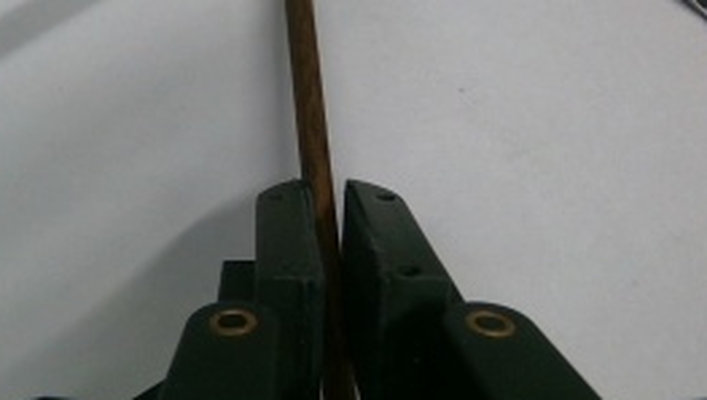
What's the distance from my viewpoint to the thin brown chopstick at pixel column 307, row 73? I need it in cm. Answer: I'd estimate 12.5 cm.
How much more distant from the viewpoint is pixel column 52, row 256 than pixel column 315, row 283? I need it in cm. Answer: It's 2.7 cm farther away.
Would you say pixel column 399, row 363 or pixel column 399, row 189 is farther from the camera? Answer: That's pixel column 399, row 189.
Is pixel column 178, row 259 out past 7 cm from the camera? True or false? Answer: true
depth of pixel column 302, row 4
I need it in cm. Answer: Pixel column 302, row 4 sits about 13.0 cm away.
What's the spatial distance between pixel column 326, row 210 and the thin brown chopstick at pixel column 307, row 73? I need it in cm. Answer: Roughly 4.0 cm in a straight line.
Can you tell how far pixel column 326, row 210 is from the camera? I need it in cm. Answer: It's 9.8 cm away.
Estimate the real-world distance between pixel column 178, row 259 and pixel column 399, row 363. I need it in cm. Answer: Close to 5.1 cm.
